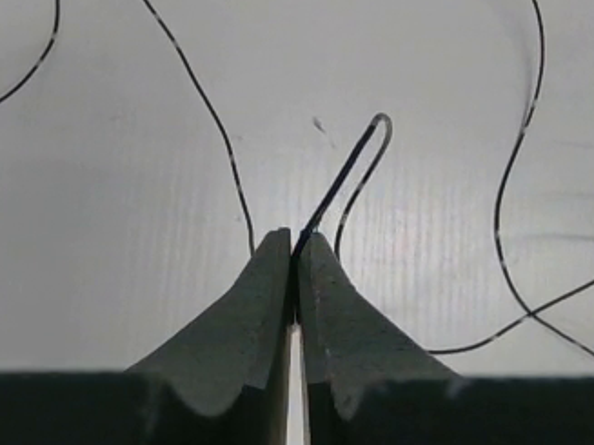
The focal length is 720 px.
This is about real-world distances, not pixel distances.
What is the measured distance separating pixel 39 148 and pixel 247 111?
0.085 m

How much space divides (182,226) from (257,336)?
20.6 centimetres

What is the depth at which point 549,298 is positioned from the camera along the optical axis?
317 mm

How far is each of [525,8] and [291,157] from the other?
0.410ft

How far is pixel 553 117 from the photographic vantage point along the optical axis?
312 millimetres

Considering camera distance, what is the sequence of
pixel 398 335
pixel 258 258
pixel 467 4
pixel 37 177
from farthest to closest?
1. pixel 467 4
2. pixel 37 177
3. pixel 258 258
4. pixel 398 335

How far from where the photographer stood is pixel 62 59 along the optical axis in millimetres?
280

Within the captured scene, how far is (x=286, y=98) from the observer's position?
0.294 m

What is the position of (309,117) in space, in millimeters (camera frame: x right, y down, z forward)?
(4, -44, 296)

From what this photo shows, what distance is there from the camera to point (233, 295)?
0.346ft

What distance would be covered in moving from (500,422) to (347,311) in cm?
6.7

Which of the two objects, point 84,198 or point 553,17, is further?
point 553,17

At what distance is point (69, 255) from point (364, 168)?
0.125 meters

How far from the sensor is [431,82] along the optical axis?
0.303 meters

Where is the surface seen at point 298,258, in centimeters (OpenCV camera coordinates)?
(0.0, 0.6, 12.5)

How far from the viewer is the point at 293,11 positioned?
293mm

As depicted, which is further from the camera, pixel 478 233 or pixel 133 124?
pixel 478 233

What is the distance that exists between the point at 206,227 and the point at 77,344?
0.225 feet

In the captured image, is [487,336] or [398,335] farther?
[487,336]

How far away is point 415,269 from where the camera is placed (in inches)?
12.06

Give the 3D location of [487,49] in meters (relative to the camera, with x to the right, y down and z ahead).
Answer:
(0.082, -0.076, 0.306)

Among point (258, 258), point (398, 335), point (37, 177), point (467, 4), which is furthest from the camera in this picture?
point (467, 4)

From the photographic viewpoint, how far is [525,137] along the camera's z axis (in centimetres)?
31.1
